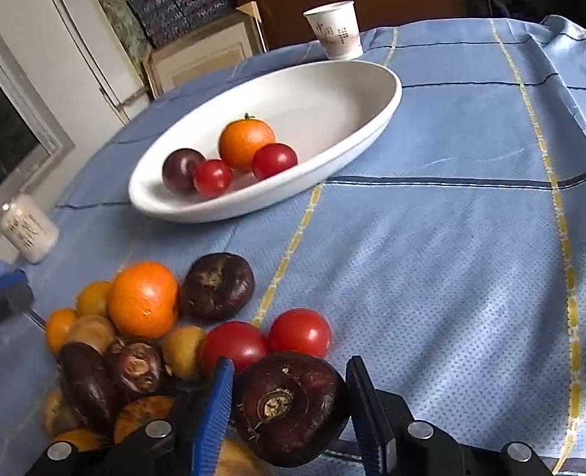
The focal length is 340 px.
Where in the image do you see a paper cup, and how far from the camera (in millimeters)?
[336, 31], 412 millimeters

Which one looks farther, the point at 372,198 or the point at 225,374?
the point at 372,198

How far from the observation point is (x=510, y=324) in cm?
12.5

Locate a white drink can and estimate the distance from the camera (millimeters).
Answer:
(29, 228), 349 millimeters

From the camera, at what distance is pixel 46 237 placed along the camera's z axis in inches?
14.66

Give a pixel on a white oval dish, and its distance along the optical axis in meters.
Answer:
(317,90), 0.349 meters

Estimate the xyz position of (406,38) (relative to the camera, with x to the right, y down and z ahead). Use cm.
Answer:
(17.0, -31.0, 43.8)

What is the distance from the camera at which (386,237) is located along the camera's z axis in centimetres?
18.7

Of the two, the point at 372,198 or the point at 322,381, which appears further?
the point at 372,198

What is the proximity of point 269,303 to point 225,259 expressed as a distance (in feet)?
0.115

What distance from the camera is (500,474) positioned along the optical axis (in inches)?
2.07

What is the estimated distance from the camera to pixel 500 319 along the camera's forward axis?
12.9 centimetres

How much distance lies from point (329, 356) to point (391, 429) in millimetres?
80

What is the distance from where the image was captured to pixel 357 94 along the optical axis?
306 mm

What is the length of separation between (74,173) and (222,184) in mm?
1380

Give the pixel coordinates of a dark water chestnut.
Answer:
[289,409]

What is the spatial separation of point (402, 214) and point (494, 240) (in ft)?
0.186

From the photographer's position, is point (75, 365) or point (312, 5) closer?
point (75, 365)

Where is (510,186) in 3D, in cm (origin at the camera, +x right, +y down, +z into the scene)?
(13.4, -3.6, 17.9)

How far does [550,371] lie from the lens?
99mm

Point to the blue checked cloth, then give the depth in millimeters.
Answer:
[483, 262], 152 millimeters

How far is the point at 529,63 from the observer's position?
287 mm

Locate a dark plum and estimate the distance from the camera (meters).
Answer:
[182, 170], 0.266 meters
